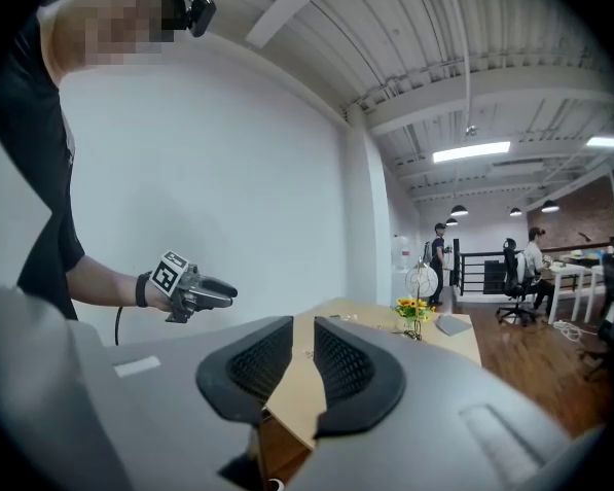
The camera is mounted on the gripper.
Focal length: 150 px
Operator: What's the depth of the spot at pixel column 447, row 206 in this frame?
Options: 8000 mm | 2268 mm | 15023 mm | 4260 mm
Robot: 4260 mm
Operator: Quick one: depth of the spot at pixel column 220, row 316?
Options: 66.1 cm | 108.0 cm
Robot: 66.1 cm
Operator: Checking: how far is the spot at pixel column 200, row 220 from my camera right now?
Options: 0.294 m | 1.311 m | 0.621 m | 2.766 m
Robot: 0.621 m
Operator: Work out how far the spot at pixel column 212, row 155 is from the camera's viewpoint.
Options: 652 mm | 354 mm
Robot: 652 mm
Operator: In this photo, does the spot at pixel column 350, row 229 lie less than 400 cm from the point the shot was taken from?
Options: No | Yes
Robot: Yes
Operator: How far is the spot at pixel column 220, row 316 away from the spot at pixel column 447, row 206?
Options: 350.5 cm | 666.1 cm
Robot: 666.1 cm
